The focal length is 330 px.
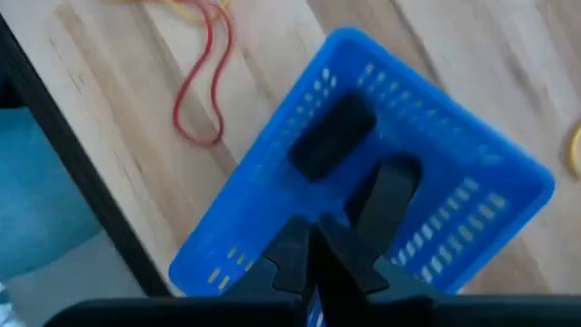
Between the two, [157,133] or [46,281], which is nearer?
[157,133]

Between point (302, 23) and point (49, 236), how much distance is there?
0.397 m

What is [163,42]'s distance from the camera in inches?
8.23

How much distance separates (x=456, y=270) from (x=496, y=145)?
0.059 metres

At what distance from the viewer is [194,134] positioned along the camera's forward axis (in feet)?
0.709

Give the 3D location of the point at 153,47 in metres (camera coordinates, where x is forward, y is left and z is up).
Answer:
(0.211, 0.088, 0.075)

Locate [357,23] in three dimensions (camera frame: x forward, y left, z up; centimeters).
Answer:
(19.0, -3.8, 8.0)

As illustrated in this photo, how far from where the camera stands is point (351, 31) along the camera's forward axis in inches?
5.33

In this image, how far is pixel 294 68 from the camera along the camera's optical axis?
19.9 centimetres

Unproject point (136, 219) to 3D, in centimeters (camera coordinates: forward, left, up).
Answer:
(23.3, 11.1, -4.1)

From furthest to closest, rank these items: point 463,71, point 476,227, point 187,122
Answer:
1. point 187,122
2. point 463,71
3. point 476,227

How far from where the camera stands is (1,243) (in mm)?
375

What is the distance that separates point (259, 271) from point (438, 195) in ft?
0.516

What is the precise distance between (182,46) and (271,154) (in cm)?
9.8

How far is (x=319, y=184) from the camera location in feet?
0.679

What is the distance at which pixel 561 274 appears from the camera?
19.4cm

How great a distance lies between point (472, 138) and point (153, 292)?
0.231 meters

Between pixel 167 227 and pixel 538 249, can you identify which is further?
pixel 167 227

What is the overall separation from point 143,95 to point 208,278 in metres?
0.127

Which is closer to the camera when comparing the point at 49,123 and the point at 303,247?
the point at 303,247

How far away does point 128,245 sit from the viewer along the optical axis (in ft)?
0.776

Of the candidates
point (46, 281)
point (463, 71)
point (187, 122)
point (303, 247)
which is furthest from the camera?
point (46, 281)

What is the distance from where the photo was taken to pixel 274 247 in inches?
3.01
